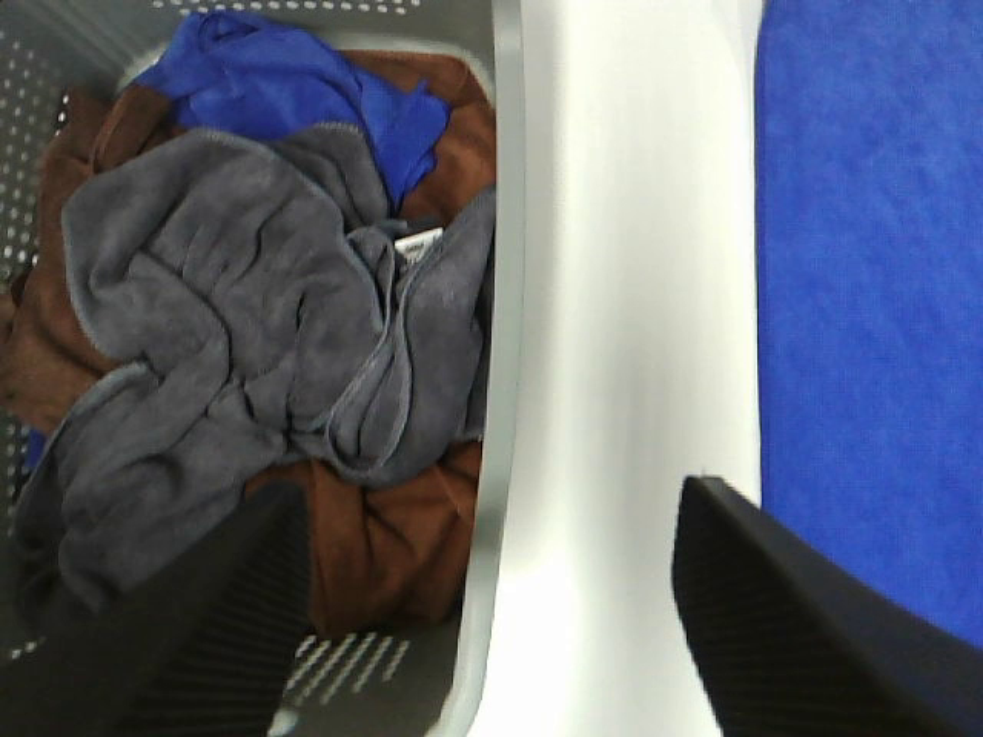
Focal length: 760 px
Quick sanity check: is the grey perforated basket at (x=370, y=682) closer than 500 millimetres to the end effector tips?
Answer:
Yep.
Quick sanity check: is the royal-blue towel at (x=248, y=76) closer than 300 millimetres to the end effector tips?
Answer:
Nope.
